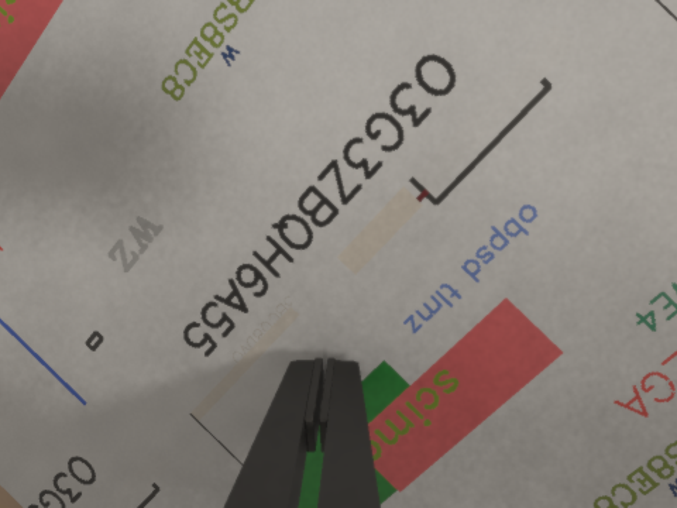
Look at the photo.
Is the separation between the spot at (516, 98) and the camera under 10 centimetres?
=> yes
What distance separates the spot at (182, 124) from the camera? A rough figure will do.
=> 10 centimetres
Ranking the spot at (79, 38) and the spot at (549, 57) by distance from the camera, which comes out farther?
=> the spot at (79, 38)
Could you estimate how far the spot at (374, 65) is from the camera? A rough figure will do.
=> 9 centimetres
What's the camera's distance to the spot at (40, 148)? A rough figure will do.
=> 11 centimetres
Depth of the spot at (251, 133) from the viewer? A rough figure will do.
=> 10 centimetres
